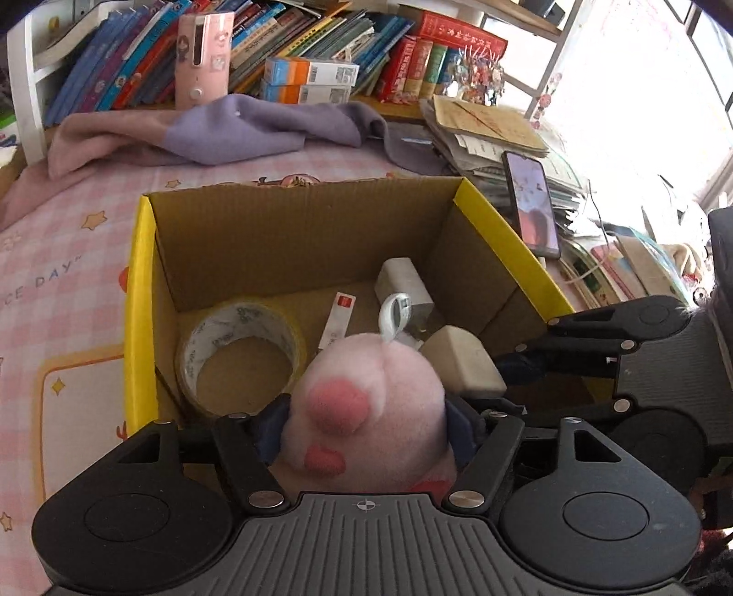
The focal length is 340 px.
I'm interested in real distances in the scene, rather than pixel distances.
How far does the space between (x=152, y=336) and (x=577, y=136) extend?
1277mm

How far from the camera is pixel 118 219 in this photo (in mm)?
294

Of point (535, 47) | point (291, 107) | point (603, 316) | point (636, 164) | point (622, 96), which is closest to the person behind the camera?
point (603, 316)

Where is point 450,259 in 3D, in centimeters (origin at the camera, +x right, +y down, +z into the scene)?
(6.9, -4.9, 28.3)

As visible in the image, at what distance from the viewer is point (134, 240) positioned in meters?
0.141

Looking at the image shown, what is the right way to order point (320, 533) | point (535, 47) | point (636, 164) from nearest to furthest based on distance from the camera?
1. point (320, 533)
2. point (535, 47)
3. point (636, 164)

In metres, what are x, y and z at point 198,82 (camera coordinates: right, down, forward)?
(-0.240, -0.329, 0.354)

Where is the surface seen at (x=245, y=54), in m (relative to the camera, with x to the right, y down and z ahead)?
(-0.196, -0.415, 0.399)

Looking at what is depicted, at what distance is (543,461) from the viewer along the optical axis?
84 millimetres

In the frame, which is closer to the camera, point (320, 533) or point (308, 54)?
point (320, 533)

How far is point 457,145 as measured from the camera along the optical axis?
43.2 centimetres

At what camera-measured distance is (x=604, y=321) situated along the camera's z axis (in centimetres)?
15.7

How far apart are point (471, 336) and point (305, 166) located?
350 millimetres

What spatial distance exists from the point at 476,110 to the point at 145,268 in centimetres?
54.0

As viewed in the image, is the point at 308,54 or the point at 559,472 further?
the point at 308,54

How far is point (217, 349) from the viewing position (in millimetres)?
238

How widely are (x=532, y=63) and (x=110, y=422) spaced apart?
96.5 centimetres

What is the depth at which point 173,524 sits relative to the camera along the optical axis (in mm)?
47

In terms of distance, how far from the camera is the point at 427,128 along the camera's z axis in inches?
22.06

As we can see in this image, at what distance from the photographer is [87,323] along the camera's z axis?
21.9 cm

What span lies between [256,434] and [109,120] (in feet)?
1.519

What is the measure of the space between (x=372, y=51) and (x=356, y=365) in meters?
0.601
